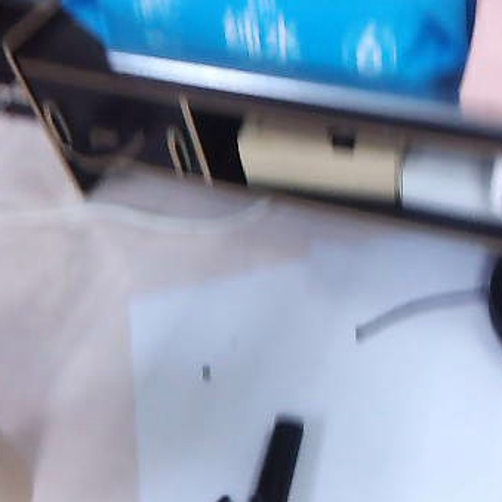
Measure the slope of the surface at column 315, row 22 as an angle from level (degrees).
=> approx. 64°
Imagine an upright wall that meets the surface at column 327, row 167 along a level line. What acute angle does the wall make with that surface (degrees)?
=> approx. 0°
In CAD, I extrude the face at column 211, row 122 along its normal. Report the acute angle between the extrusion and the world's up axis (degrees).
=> approx. 88°
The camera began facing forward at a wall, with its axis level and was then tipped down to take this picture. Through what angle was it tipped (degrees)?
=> approx. 49°
